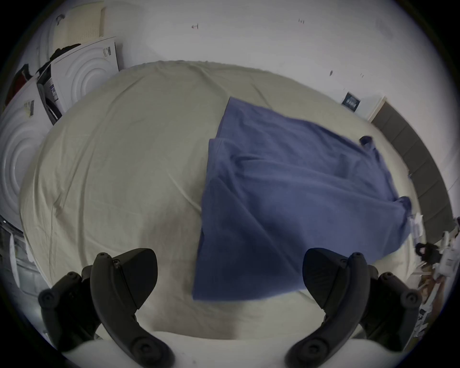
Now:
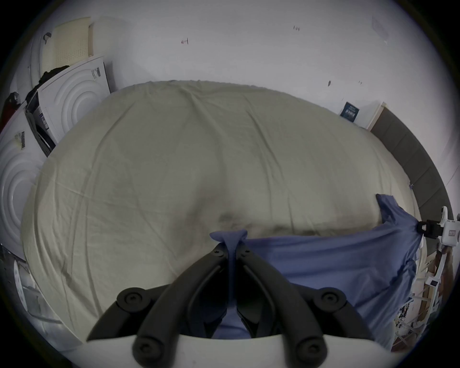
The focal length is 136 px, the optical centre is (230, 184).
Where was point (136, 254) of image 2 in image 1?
[138, 171]
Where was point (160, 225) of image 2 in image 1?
[167, 147]
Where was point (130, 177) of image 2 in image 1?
[143, 118]
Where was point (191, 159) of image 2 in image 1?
[201, 106]
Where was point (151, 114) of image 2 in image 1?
[163, 80]
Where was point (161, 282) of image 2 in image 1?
[158, 196]
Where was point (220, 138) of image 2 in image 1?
[227, 95]
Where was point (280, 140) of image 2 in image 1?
[280, 103]
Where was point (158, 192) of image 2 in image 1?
[169, 125]
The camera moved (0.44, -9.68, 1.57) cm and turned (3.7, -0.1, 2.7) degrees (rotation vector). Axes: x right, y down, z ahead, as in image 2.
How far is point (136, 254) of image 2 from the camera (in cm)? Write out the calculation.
In image 1: (138, 171)
Lens distortion: too large to triangulate
Depth ≈ 14.3 cm
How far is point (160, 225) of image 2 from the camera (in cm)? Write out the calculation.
In image 1: (167, 147)
Lens distortion: too large to triangulate
Depth ≈ 17.2 cm
